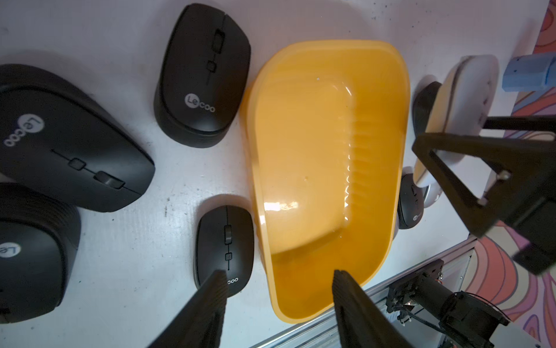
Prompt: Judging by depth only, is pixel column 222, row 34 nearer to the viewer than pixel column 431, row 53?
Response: Yes

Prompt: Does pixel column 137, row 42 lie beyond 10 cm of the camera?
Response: Yes

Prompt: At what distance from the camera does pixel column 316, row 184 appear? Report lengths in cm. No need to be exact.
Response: 25 cm

